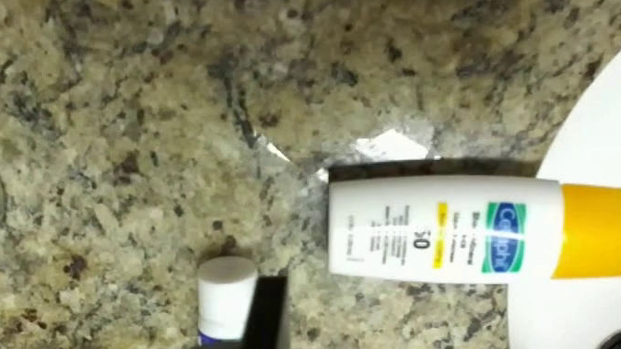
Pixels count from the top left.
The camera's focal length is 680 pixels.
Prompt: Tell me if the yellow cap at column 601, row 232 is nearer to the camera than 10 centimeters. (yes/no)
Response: no

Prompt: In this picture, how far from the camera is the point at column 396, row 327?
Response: 28.5 centimeters

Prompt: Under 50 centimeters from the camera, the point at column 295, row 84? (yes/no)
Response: yes

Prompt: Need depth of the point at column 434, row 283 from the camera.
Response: 27.9 centimeters

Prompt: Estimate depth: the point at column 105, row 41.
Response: 25.6 centimeters

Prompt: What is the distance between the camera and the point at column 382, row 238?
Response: 25.1 centimeters

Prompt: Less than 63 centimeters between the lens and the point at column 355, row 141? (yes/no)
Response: yes

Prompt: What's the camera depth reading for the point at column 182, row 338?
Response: 28.8 centimeters

